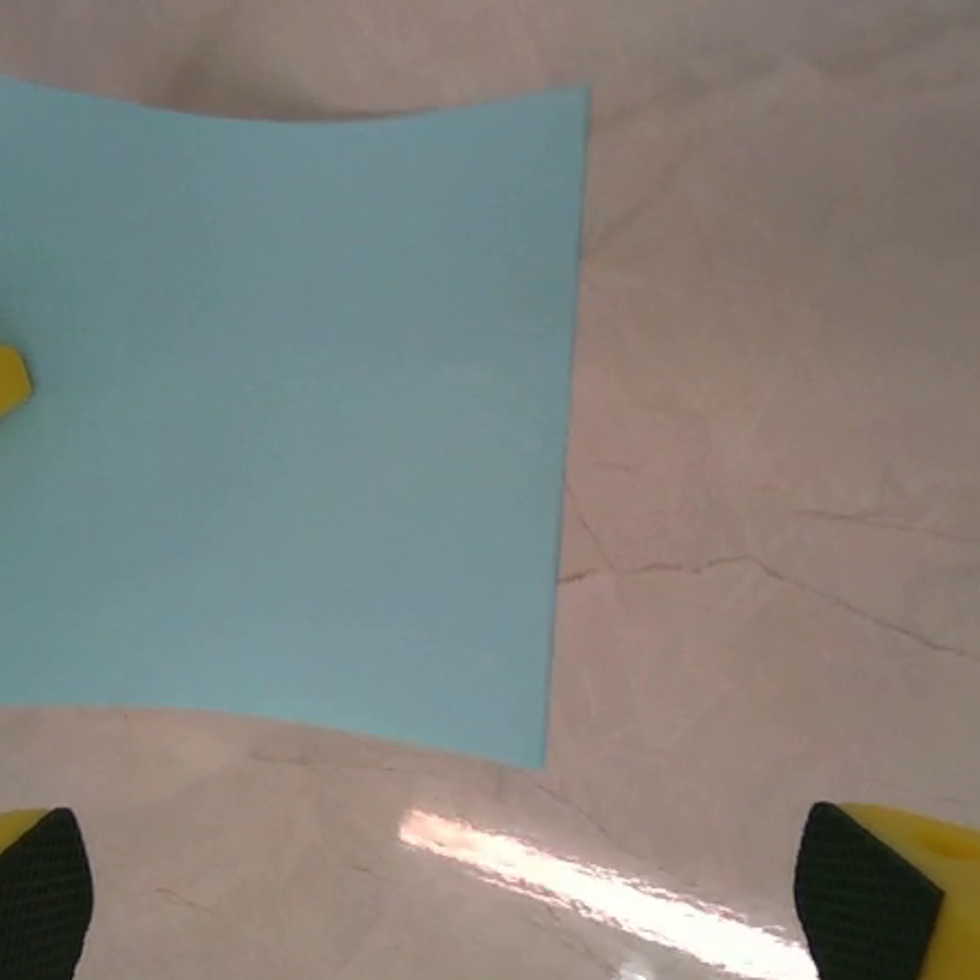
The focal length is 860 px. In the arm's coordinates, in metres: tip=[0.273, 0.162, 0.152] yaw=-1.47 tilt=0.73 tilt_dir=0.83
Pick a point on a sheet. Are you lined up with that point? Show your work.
Sheet: pixel (265, 415)
Where the gripper would land if lowered straight down: (732, 695)
Error right in the picture ≈ -0.149 m
Error up in the picture ≈ 0.086 m
Picture right, in the arm's axes = (cos(yaw), sin(yaw)) = (cos(-1.47), sin(-1.47)) = (0.101, -0.995)
Picture up, in the arm's axes = (-sin(yaw), cos(yaw)) = (0.995, 0.101)
Move = error right × picture right + error up × picture up = -0.149 × (0.101, -0.995) + 0.086 × (0.995, 0.101) = (0.071, 0.157) m
Goal = tip + move = (0.273, 0.162) + (0.071, 0.157) = (0.344, 0.319) m
Distance to move = √(0.071² + 0.157²) = 0.172 m
Lined up (within 0.02 m)? 0.172 ≥ 0.02, so no
